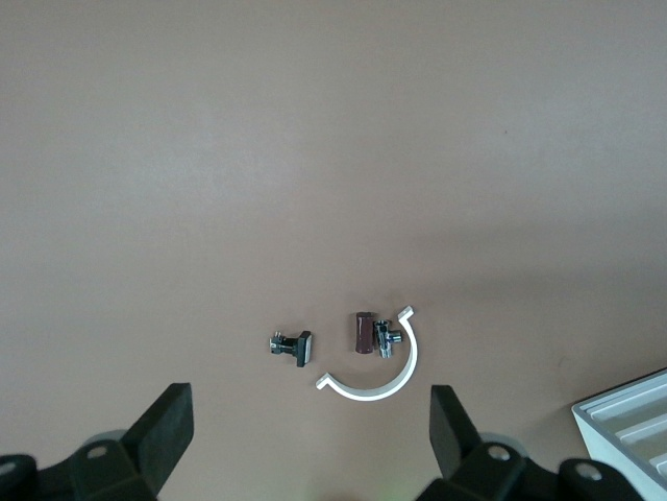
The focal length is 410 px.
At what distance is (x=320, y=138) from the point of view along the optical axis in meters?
0.613

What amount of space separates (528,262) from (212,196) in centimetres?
51.0

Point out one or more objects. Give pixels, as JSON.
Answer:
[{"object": "white C-shaped ring", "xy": [393, 387]}]

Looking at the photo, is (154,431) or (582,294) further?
(582,294)

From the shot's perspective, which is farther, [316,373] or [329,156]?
[316,373]

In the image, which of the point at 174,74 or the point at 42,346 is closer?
the point at 174,74

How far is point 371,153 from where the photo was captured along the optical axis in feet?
2.022

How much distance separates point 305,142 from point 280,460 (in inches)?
21.12

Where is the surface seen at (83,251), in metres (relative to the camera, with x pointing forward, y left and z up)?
(0.646, 0.407, 0.006)

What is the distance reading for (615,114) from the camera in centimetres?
60.2

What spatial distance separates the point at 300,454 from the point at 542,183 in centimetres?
59.7

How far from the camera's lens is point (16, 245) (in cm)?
64.5

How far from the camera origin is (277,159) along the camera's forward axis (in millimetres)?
619

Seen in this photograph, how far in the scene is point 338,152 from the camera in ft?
2.023

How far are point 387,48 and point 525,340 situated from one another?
50.7cm

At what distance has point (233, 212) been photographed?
0.633 meters

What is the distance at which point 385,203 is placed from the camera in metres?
0.628

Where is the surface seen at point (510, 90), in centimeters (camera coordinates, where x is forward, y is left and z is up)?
(59.9, -25.9, 24.5)
